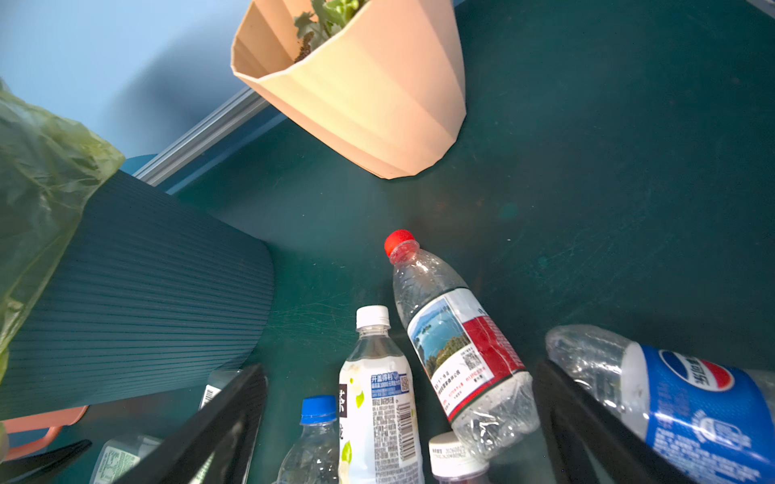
Is the red-capped bottle located at [477, 374] too wide for fingers limited to a 110 millimeters opening?
A. Yes
B. No
=> B.
In comparison with the Pepsi bottle located at [698, 407], is the red-capped bottle located at [477, 374] positioned left or right in the photo?
A. right
B. left
=> B.
